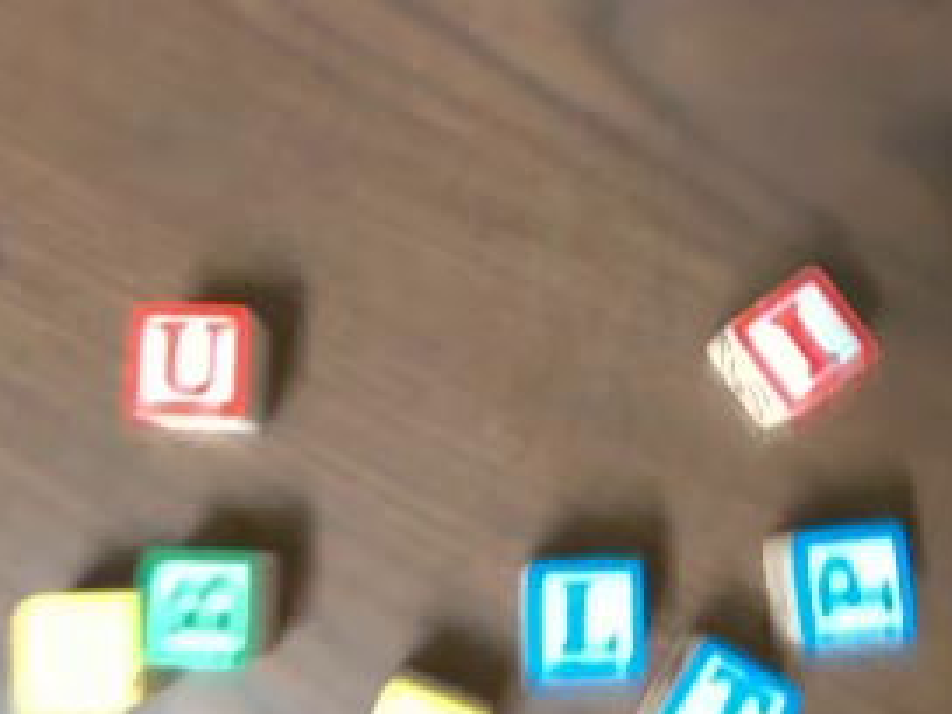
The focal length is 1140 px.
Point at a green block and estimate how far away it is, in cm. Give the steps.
Pixel: (208, 586)
Edges: (145, 610), (271, 610)
Span in pixels = 271 - 145 = 126 px
Actual span ≈ 3.2 cm
Depth = focal length * actual span / span in pixels = 1140 * 3.2 / 126 = 29.0 cm
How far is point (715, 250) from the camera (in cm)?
32.6
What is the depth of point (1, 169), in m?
0.328
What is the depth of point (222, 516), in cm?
32.5
